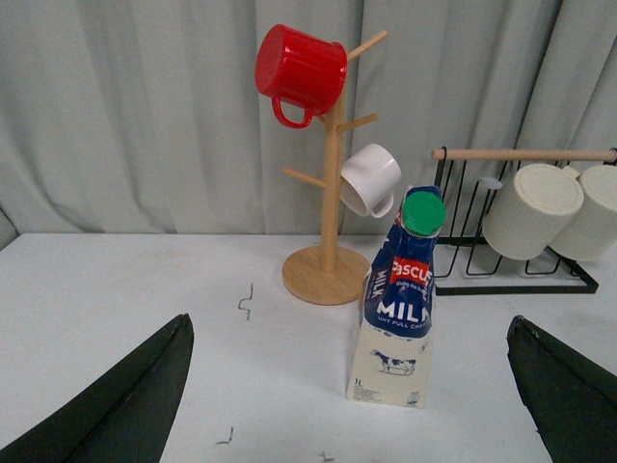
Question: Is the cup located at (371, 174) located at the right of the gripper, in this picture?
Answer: Yep.

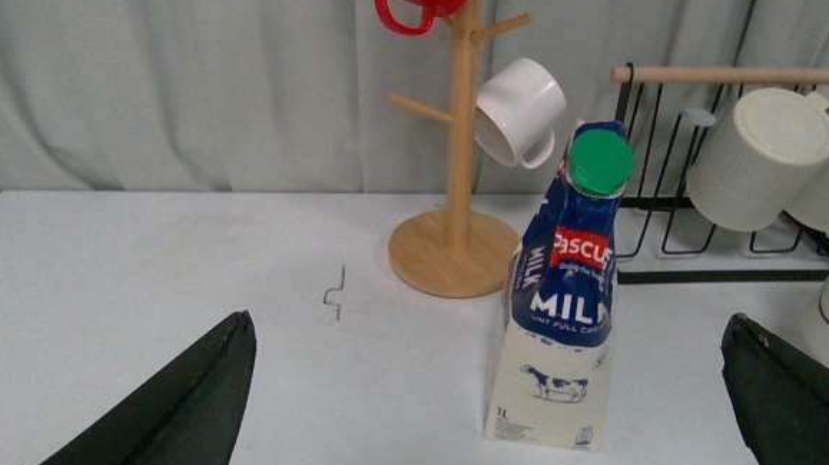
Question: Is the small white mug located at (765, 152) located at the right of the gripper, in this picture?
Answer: Yep.

